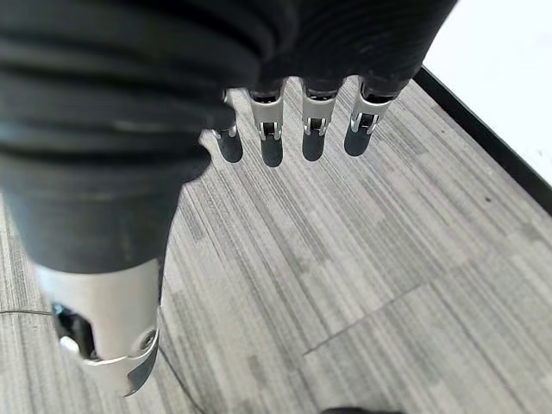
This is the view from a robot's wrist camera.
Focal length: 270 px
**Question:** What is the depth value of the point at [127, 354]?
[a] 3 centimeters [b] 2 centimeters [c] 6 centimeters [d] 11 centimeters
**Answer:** d

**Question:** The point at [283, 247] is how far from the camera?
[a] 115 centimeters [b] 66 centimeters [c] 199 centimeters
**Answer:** b

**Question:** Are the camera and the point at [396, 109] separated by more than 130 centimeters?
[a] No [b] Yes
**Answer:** a

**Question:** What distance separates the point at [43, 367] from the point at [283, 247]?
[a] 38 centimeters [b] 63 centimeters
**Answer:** b

